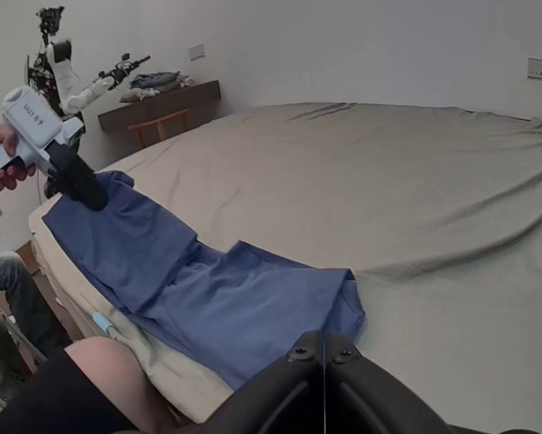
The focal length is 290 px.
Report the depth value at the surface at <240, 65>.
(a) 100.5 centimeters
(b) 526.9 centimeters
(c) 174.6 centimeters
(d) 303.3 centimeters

(c)

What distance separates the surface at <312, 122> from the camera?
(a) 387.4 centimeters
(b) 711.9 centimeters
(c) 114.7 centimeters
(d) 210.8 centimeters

(c)

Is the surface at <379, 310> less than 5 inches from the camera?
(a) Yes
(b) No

(b)

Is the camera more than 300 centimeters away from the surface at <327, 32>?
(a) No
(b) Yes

(a)

